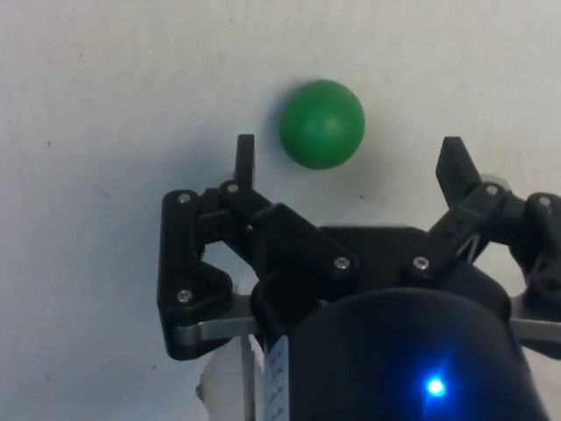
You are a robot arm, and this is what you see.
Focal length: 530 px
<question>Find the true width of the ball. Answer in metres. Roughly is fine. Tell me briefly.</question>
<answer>My estimate is 0.04 metres.</answer>
